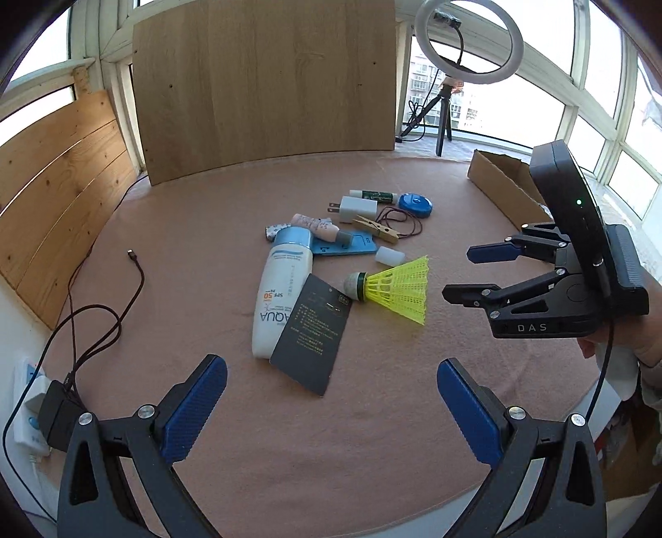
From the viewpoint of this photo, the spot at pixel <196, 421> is 2.9 inches away.
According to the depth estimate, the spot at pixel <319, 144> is 18.7 inches from the camera.
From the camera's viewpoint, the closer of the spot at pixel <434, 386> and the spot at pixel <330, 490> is the spot at pixel <330, 490>.
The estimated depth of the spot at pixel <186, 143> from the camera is 15.8 inches.
